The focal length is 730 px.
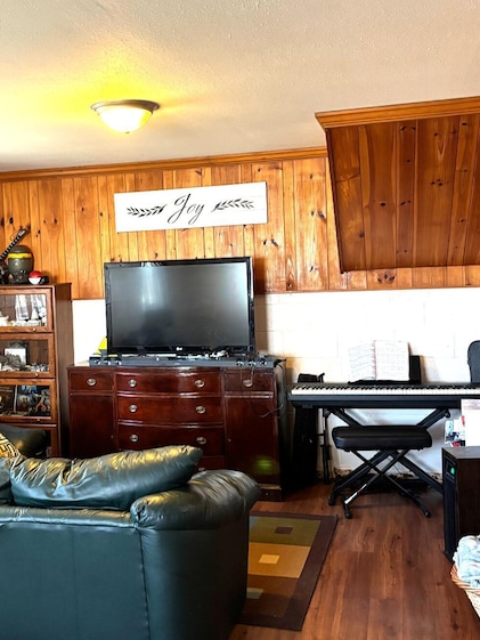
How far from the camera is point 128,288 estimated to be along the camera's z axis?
214 inches

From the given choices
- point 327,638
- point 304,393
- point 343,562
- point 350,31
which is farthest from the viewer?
point 304,393

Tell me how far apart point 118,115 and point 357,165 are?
1600 millimetres

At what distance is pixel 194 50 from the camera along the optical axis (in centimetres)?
277

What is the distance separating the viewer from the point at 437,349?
5.30 m

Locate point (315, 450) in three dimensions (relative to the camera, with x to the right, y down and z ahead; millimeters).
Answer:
(546, 950, 5392)

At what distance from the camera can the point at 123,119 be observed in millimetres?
3487

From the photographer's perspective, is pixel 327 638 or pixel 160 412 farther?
pixel 160 412

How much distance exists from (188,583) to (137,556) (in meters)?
0.22

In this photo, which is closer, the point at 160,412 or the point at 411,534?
the point at 411,534

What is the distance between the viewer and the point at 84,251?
225 inches

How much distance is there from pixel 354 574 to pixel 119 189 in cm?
332

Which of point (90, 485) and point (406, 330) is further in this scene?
point (406, 330)

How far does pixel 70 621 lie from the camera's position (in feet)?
8.88

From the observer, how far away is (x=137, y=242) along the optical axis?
5630 mm

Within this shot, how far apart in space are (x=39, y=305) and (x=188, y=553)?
3313 millimetres

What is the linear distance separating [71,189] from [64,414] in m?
1.77

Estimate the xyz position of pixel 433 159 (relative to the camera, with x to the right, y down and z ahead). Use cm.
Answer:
(113, -94, 431)

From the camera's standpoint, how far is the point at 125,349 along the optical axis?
5.47 metres

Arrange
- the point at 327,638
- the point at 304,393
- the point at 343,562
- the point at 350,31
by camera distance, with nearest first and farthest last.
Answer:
1. the point at 350,31
2. the point at 327,638
3. the point at 343,562
4. the point at 304,393

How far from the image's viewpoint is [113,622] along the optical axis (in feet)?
8.78

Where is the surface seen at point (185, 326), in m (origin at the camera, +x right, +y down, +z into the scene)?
(-0.41, 0.05, 5.35)

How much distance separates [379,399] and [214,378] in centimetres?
111
